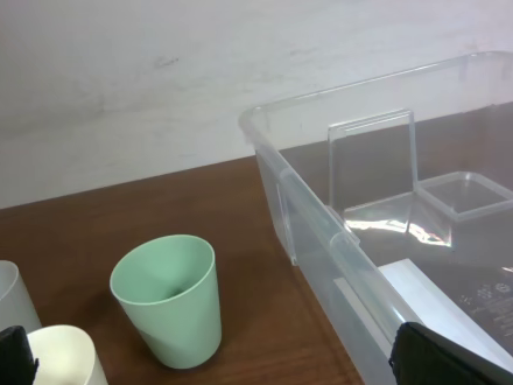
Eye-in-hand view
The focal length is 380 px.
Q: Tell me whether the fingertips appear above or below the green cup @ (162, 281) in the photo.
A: below
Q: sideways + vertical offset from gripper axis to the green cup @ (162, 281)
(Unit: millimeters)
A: left: 45 millimeters; down: 122 millimeters
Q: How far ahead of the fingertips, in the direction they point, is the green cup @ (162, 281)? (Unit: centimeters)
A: 19.0 centimeters
